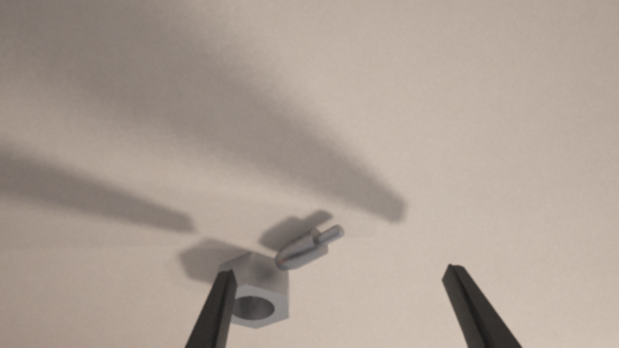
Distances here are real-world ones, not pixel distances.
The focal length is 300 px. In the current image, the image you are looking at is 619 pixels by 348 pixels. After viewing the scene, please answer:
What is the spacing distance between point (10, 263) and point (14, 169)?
0.198 ft

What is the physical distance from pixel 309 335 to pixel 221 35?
174 millimetres

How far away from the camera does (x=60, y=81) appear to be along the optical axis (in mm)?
86

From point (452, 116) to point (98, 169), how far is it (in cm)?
12.2

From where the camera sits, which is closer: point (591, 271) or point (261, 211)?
point (261, 211)

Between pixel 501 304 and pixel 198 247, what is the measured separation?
16.7 cm

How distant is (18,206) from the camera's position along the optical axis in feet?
0.374

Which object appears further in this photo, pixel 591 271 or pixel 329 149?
pixel 591 271

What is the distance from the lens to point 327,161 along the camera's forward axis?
0.348 ft

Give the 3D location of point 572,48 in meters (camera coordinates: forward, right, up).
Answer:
(0.085, 0.075, 0.036)

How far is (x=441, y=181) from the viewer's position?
11.3 centimetres

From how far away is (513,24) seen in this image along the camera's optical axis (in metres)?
0.081

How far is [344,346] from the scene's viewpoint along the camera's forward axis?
19.4 centimetres

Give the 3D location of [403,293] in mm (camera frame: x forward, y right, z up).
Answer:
(159, 50, -64)

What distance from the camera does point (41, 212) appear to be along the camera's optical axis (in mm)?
116

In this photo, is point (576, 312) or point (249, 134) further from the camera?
point (576, 312)

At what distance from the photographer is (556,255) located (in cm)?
14.3
